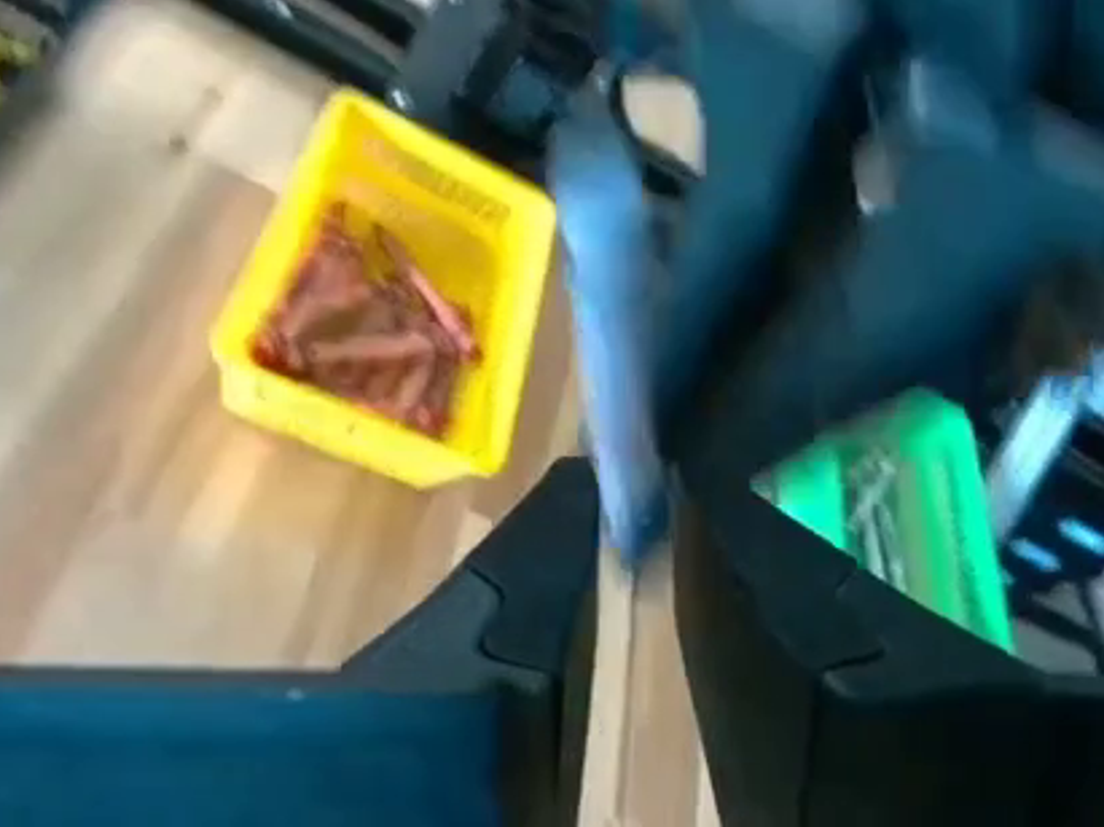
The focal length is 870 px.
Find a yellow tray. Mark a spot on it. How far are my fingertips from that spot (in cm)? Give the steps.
Where the fingertips would meet: at (642, 503), depth ~ 11.0 cm
Yellow tray: at (463, 210), depth ~ 42.3 cm
Ahead = object depth - fingertip depth = 42.3 - 11.0 = 31.3 cm
Right of the fingertips ~ -5.8 cm
Down from the fingertips ~ -8.7 cm
Straight-line distance = sqrt(ahead**2 + right**2 + down**2) = sqrt(31.3**2 + (-5.8)**2 + (-8.7)**2) = 33.0 cm
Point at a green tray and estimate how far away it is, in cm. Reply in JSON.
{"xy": [882, 490], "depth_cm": 50.9}
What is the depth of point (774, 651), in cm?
6.9
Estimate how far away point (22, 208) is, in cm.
34.5
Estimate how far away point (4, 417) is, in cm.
30.5
